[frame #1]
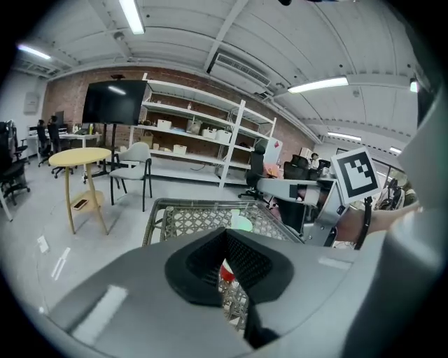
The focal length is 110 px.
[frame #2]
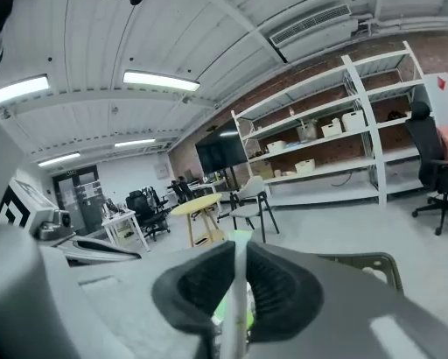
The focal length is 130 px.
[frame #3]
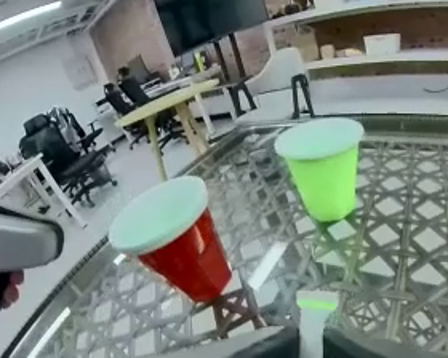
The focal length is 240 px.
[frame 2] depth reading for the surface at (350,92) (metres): 1.26
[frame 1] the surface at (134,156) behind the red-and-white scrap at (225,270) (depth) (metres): 1.01
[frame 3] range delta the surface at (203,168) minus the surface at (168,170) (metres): -2.28
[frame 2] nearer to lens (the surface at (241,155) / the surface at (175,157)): surface at (241,155)
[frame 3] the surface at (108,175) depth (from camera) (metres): 3.35
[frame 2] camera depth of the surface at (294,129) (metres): 2.15
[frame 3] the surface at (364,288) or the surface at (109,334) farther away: surface at (109,334)
